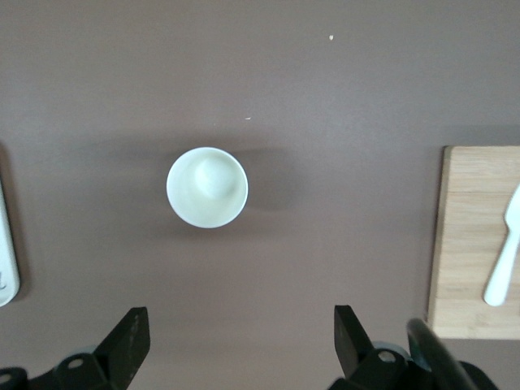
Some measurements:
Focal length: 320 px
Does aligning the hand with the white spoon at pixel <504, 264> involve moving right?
Yes.
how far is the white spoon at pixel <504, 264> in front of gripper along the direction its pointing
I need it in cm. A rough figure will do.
20
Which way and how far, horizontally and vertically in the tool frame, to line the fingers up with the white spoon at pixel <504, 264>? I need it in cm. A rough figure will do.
right by 30, then down by 4
